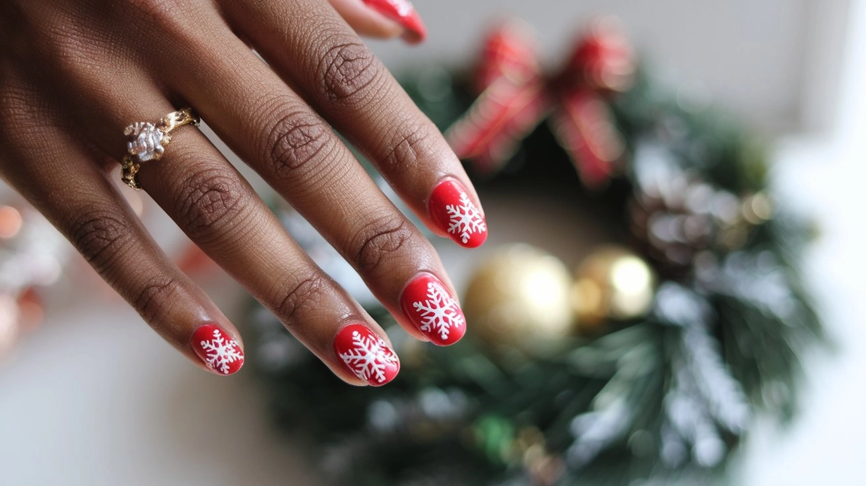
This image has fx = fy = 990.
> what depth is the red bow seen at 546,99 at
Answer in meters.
Roughly 0.738 meters.
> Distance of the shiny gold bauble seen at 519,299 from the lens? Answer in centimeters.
Looks like 60.0 centimeters.
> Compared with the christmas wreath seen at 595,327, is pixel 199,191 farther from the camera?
Nope
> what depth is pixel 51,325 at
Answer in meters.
The camera is 0.708 meters from pixel 51,325.
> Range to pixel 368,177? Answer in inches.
I'd estimate 14.7 inches.
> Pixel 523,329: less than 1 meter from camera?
Yep
